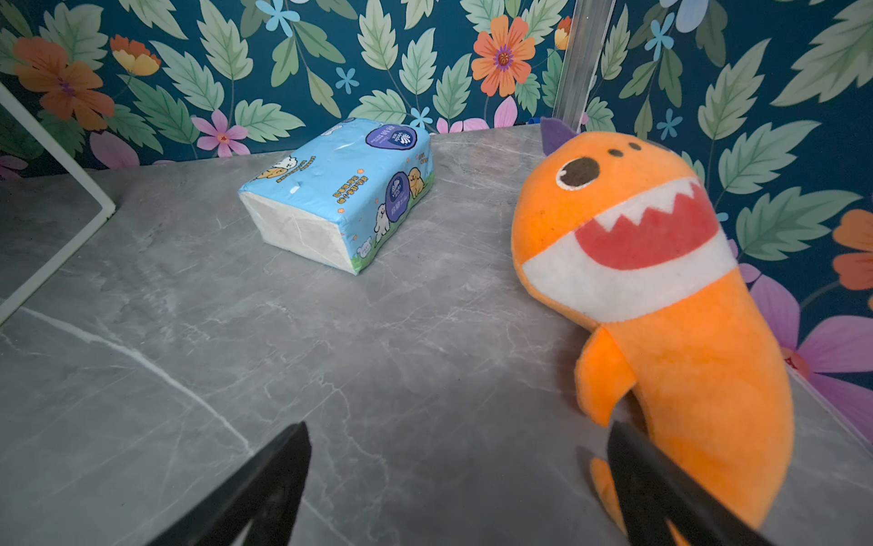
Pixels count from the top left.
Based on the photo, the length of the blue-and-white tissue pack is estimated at 15.6 centimetres.
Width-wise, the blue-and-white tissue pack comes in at 10.6 centimetres.
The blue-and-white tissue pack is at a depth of 21.3 centimetres.
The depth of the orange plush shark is 15.2 centimetres.
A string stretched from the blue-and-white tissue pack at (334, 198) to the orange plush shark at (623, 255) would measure 18.2 centimetres.
